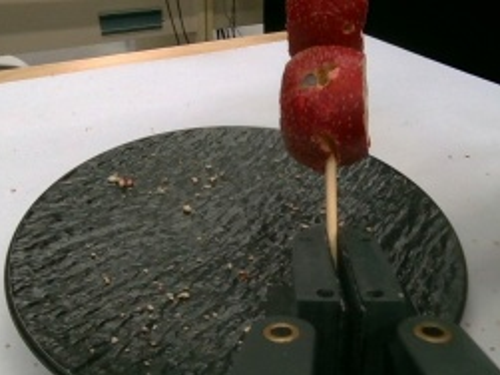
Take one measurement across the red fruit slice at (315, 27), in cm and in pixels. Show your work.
Real size ≈ 1.9 cm
Edges: (287, 27), (361, 27)
Apparent size = 361 − 287 = 74 px
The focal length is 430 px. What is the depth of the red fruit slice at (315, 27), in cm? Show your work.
Distance from the camera = focal length × real size ÷ apparent size = 430 × 1.9 ÷ 74 = 11.0 cm
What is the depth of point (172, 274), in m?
0.20
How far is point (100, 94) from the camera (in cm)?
36.5
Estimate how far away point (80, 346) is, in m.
0.15
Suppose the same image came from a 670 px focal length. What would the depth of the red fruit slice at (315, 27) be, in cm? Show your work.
Distance from the camera = focal length × real size ÷ apparent size = 670 × 1.9 ÷ 74 = 17.2 cm
